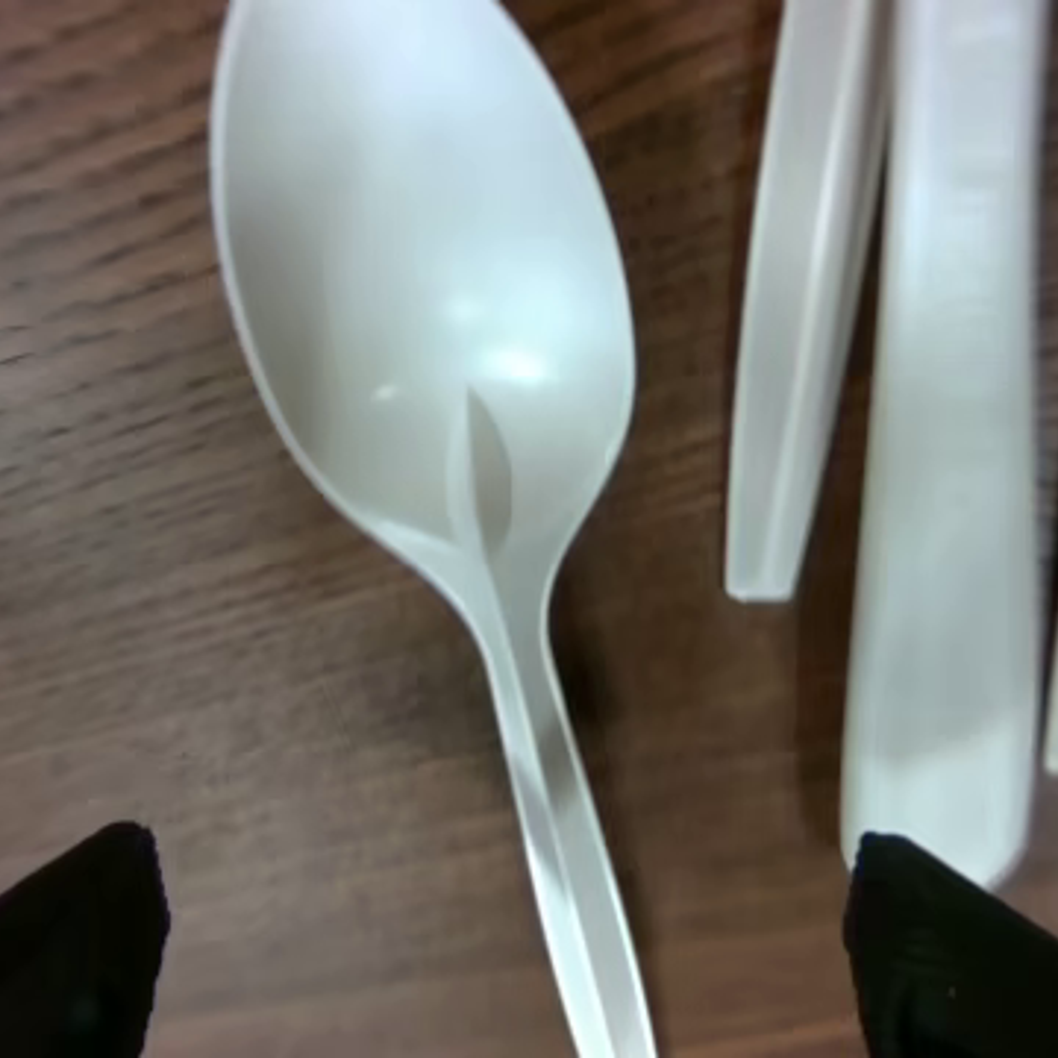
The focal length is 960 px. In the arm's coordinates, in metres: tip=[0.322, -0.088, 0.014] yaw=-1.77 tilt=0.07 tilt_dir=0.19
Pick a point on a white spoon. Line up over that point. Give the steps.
White spoon: at (451, 442)
Where the gripper would land: (507, 742)
Gap right in the picture ≈ -0.006 m
Gap up in the picture ≈ 0.040 m
Picture right, in the arm's axes = (cos(yaw), sin(yaw)) = (cos(-1.77), sin(-1.77)) = (-0.198, -0.980)
Picture up, in the arm's axes = (-sin(yaw), cos(yaw)) = (0.980, -0.198)
Move = gap right × picture right + gap up × picture up = -0.006 × (-0.198, -0.980) + 0.040 × (0.980, -0.198) = (0.040, -0.002) m
New position = tip + move = (0.322, -0.088) + (0.040, -0.002) = (0.362, -0.090) m
Length of the move = √(0.040² + (-0.002)²) = 0.040 m
Lined up before the move (within 0.02 m)? 0.040 ≥ 0.02, so no
